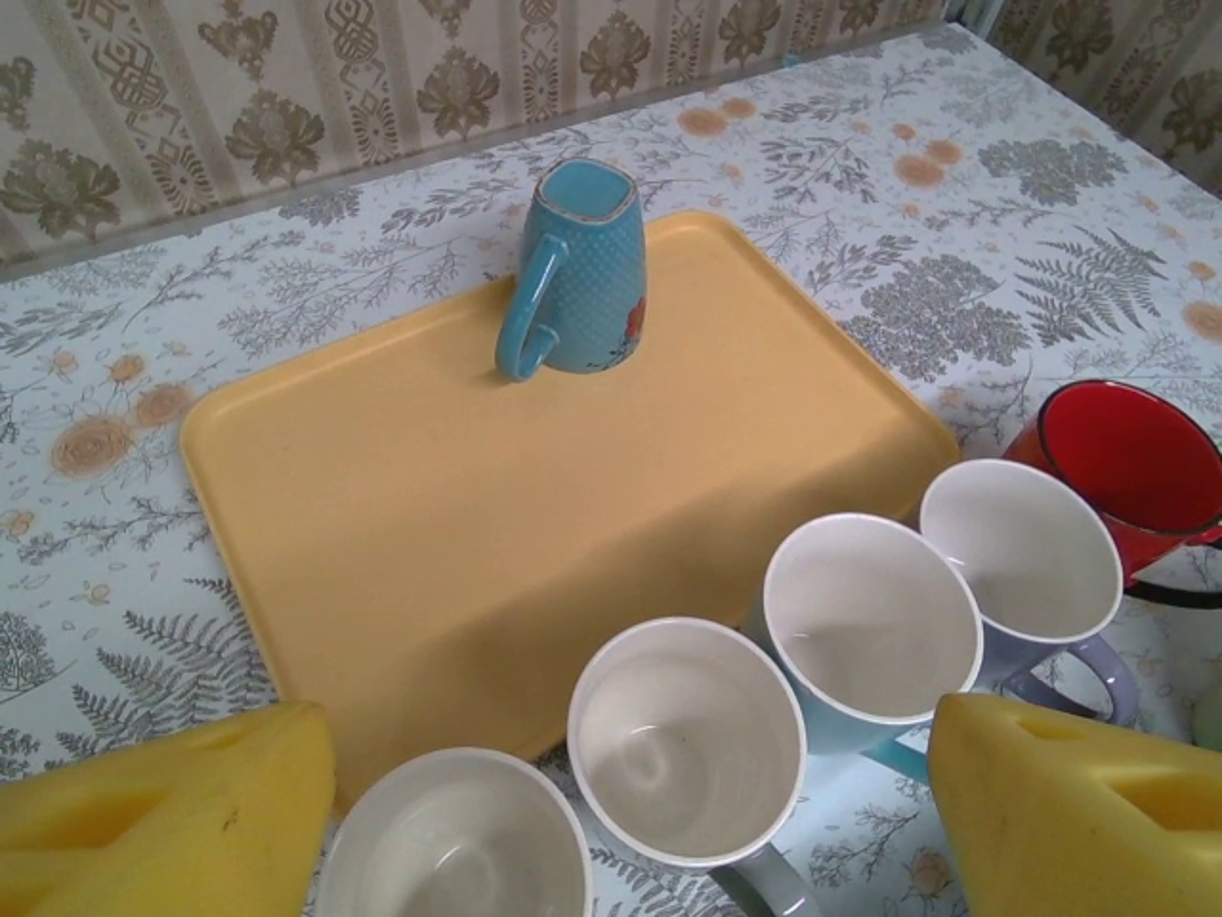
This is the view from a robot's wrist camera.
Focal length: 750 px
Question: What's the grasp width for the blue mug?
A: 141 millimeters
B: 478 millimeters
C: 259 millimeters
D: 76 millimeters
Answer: D

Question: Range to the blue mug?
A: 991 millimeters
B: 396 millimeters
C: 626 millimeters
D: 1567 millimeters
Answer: B

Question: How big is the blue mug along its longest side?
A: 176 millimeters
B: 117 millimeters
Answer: B

